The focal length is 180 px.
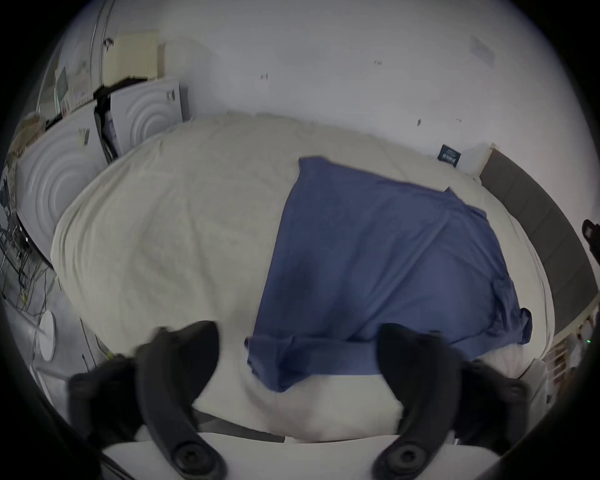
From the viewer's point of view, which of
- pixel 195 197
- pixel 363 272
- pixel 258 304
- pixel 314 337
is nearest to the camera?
pixel 314 337

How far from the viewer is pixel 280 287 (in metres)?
0.20

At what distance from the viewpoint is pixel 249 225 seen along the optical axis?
260 mm

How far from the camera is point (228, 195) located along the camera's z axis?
0.993 ft

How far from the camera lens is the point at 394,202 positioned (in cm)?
34.9

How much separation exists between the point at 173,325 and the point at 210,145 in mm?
517

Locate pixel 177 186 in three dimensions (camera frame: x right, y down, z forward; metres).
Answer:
(-0.262, -0.116, 0.309)

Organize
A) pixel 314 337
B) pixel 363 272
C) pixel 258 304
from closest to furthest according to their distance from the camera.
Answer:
1. pixel 314 337
2. pixel 258 304
3. pixel 363 272

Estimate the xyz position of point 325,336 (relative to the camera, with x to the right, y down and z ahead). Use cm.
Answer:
(2.7, 10.0, 16.8)

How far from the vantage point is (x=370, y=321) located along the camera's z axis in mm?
183

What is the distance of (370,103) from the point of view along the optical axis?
779 millimetres

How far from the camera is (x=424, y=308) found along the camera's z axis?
19.4cm

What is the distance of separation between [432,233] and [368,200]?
0.486 ft

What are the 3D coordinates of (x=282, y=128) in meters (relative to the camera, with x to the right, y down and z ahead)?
(-0.074, -0.454, 0.627)

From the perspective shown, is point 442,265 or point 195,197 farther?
point 195,197

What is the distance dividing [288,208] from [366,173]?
9.95 inches

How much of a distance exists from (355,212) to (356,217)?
1.3cm

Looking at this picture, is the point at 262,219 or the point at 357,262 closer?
the point at 357,262

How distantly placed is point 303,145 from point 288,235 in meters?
0.37

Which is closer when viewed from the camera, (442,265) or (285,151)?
(442,265)

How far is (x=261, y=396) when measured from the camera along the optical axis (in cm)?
12.3

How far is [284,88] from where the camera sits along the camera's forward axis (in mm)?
803

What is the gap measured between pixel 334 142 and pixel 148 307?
0.68m
